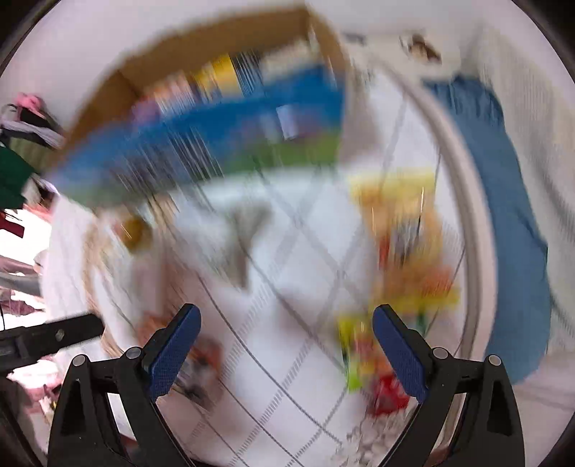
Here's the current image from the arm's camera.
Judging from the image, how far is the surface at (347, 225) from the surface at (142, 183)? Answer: 8.7in.
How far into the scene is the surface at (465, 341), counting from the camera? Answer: 5.9in.
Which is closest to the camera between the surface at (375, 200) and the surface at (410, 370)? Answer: The surface at (410, 370).
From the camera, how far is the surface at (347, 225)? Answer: 7.5in.
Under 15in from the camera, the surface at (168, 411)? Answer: Yes.
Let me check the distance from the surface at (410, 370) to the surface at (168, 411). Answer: 10.7in.
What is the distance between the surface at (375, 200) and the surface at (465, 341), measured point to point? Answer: 6.8in.
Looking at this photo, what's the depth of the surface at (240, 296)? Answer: 7.5in.
